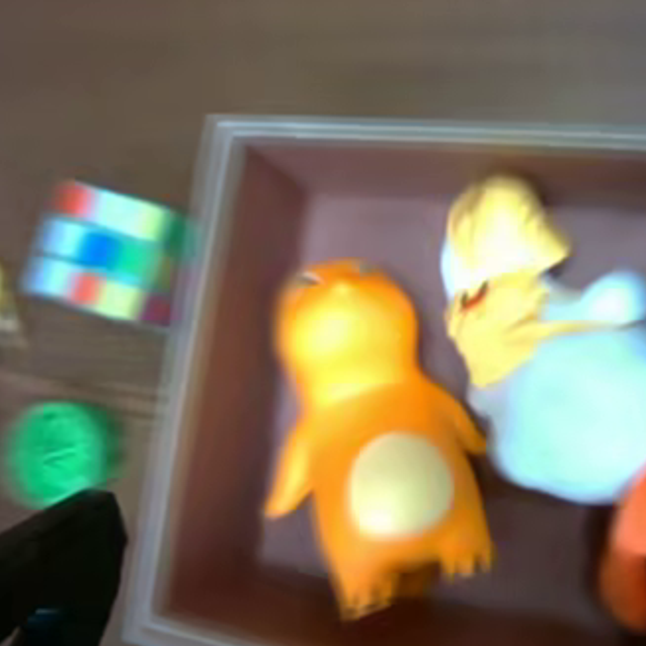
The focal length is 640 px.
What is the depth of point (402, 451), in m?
0.237
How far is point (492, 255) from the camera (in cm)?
24.2
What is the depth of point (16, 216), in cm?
36.8
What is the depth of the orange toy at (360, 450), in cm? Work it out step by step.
Actual size ~ 11.5 cm
Edges: (281, 302), (422, 565)
Apparent size = sqrt((422 - 281)**2 + (565 - 302)**2) = 298 px
Depth = focal length * actual size / apparent size = 640 * 11.5 / 298 = 24.7 cm
